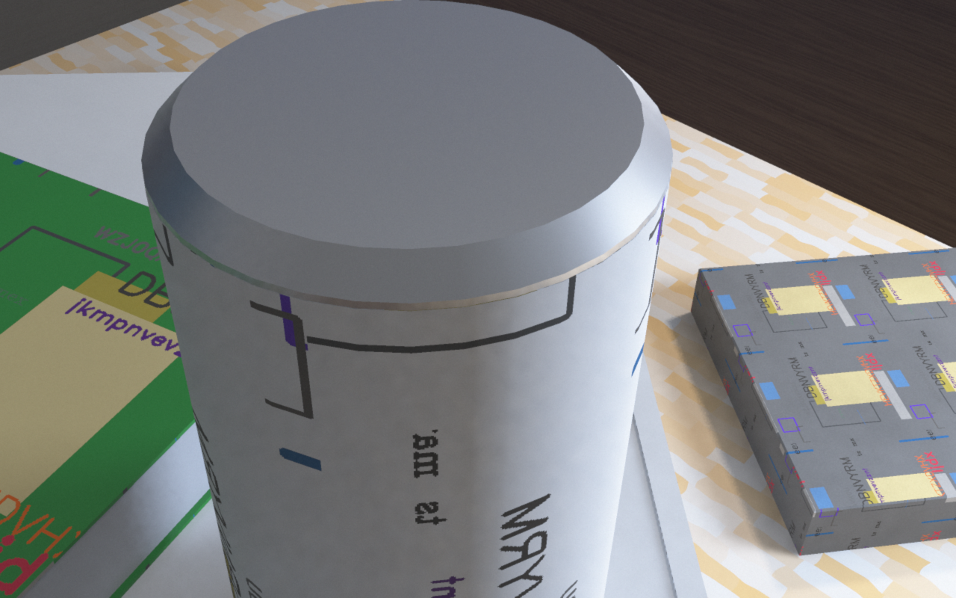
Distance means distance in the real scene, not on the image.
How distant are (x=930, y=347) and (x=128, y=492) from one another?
456 millimetres

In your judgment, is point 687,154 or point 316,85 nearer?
point 316,85

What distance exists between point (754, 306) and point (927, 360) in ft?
0.291

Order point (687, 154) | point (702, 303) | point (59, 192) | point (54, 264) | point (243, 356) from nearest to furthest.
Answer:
point (243, 356), point (54, 264), point (59, 192), point (702, 303), point (687, 154)

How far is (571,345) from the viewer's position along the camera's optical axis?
5.01 inches

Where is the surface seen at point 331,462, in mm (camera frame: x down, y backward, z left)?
(20, -132, 18)

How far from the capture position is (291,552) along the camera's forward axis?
0.487ft

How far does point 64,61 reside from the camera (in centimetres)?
83.3

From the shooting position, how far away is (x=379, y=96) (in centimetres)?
13.8

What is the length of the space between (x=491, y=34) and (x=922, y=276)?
0.515 meters

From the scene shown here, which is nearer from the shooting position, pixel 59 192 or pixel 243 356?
pixel 243 356

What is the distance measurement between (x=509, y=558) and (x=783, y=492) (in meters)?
0.395

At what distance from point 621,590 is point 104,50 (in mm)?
740

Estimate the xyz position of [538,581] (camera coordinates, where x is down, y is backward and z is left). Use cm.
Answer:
(4.0, -15.5, -0.9)

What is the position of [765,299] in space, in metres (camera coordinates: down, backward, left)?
(0.000, -0.588, -0.153)

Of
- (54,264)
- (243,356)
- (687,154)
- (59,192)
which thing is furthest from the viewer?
(687,154)

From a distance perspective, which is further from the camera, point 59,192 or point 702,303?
point 702,303

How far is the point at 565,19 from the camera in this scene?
2.773 meters

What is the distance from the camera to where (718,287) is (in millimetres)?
595

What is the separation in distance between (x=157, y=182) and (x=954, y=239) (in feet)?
7.206

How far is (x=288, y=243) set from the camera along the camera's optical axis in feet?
0.382

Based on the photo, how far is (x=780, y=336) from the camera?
1.858 ft

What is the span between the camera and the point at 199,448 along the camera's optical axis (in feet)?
0.771
